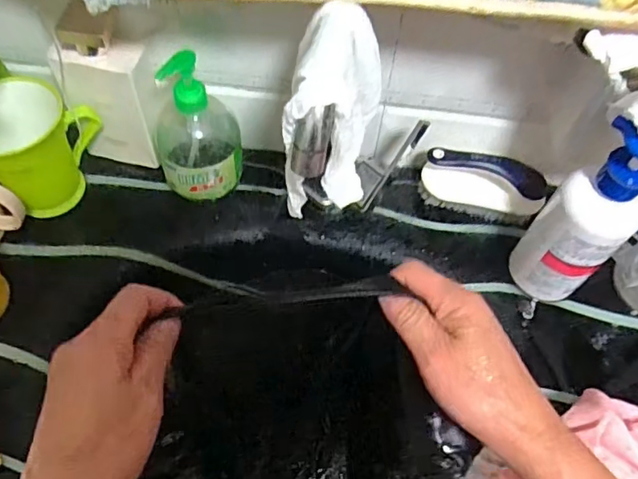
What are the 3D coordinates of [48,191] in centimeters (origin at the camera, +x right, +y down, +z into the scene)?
(-27.8, -4.9, 57.2)

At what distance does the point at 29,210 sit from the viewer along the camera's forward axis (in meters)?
0.571

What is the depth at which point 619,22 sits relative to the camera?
1.213 feet

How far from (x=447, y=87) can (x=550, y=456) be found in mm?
371

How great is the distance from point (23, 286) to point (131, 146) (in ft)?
0.587

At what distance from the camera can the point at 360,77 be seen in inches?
15.76

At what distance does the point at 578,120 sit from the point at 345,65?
0.737 feet

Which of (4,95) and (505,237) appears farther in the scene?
(505,237)

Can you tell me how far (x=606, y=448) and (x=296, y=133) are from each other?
0.344 m

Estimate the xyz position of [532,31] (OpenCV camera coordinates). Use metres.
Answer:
(0.181, -0.176, 0.473)

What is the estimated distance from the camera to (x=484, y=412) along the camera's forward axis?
31.5 cm

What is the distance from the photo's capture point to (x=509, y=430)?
1.015ft

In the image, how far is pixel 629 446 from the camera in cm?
42.7

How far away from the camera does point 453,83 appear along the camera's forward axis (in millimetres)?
551

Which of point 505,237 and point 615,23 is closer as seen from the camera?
point 615,23

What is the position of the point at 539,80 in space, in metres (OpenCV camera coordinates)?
(0.207, -0.149, 0.523)

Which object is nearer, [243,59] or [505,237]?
[243,59]

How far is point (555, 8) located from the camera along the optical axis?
0.373 metres

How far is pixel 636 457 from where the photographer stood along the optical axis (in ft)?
1.389

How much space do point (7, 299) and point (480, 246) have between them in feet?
1.572

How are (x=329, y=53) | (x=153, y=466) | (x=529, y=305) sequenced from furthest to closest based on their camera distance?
1. (x=529, y=305)
2. (x=153, y=466)
3. (x=329, y=53)

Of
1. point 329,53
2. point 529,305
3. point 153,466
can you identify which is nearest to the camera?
point 329,53

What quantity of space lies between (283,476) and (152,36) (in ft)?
1.408
